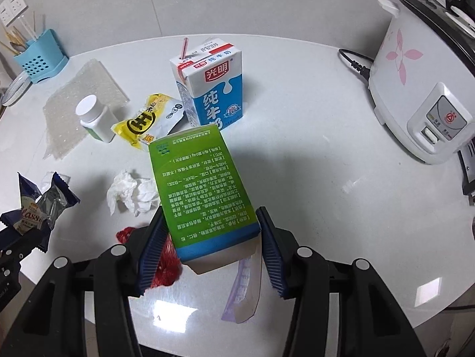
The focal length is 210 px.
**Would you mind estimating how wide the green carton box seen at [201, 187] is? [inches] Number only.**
1.8

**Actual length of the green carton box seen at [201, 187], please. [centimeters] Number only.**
8.6

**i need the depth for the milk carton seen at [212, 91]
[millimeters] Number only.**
207

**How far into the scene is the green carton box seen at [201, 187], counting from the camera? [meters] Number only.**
0.111

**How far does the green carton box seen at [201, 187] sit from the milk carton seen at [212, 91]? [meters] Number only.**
0.130

